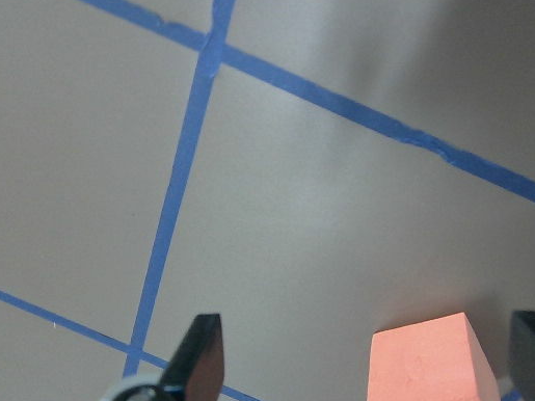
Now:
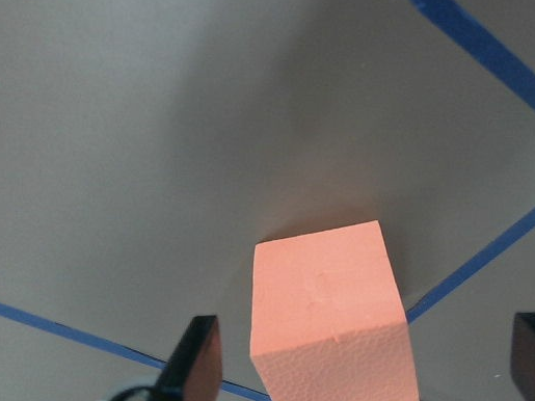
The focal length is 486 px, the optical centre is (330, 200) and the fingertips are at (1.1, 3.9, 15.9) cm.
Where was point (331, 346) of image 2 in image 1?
out of view
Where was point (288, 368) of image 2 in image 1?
out of view
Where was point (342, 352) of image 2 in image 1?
out of view
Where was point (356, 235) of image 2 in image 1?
[446, 325]
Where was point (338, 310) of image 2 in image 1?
[428, 385]
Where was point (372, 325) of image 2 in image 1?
[451, 398]
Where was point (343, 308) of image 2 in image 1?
[432, 384]
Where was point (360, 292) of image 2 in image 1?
[445, 371]
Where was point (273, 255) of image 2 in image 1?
[385, 342]
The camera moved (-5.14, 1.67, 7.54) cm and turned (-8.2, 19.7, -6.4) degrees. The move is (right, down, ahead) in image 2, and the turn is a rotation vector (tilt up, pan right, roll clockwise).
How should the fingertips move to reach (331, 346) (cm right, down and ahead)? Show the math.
Match in image 1: out of view, so can't triangulate
Estimated depth ≈ 18.3 cm
Right of the camera = (x - centre x) · depth / focal length = (331 - 330) · 18.3 / 486 = 0.0 cm
Down from the camera = (y - centre y) · depth / focal length = (346 - 200) · 18.3 / 486 = 5.5 cm
From the fingertips = (right, down, depth) - fingertips = (0.0, 5.5, 18.3) - (1.1, 3.9, 15.9) = (-1.1, 1.6, 2.4) cm
Between the fingers? no
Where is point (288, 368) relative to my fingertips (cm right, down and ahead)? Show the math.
Match in image 1: out of view, so can't triangulate
Estimated depth ≈ 18.7 cm
Right of the camera = (x - centre x) · depth / focal length = (288 - 330) · 18.7 / 486 = -1.6 cm
Down from the camera = (y - centre y) · depth / focal length = (368 - 200) · 18.7 / 486 = 6.5 cm
From the fingertips = (right, down, depth) - fingertips = (-1.6, 6.5, 18.7) - (1.1, 3.9, 15.9) = (-2.7, 2.6, 2.8) cm
Between the fingers? no
